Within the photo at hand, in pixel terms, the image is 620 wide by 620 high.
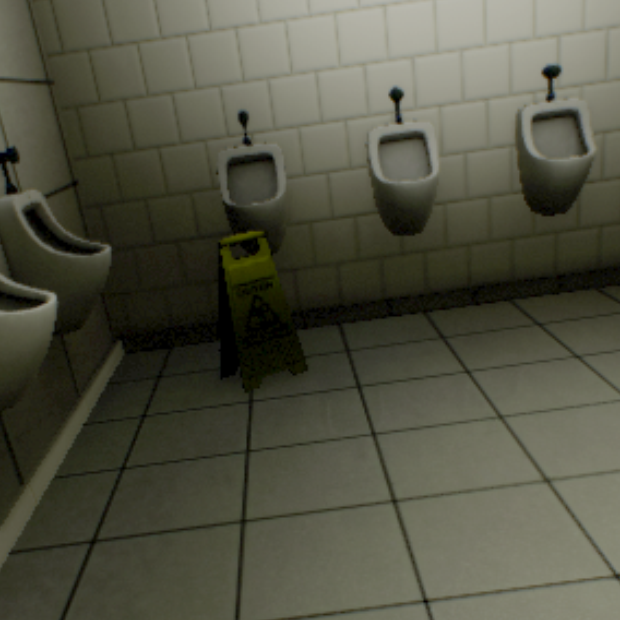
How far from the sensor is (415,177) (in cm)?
389

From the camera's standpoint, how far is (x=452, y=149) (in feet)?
12.9

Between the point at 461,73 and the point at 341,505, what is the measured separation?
99.6 inches

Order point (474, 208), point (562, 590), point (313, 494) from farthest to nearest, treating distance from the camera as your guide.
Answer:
point (474, 208)
point (313, 494)
point (562, 590)

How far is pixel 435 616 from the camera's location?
1.69 m

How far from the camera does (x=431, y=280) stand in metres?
4.12

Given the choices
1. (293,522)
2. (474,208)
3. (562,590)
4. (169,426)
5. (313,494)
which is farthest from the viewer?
(474,208)

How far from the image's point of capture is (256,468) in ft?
8.40

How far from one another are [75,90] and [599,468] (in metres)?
3.08

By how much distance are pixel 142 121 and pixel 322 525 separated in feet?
8.25

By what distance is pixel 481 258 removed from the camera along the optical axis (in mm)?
4101

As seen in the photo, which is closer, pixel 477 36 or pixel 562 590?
pixel 562 590

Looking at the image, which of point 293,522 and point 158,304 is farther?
point 158,304

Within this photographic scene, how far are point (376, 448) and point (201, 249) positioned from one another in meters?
1.85

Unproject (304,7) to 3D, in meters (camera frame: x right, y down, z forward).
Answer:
(-0.03, -1.46, 3.71)

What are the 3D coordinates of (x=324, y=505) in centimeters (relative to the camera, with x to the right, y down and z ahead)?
(5, 66, 226)

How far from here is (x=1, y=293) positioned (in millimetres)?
2239

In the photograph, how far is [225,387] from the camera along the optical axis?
11.1 ft

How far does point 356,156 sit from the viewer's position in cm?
391

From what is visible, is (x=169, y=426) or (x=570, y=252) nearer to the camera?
(x=169, y=426)

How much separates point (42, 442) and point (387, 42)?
2.59m

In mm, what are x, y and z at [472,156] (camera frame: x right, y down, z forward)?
(875, -797, 3947)

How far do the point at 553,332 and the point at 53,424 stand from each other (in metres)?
2.42
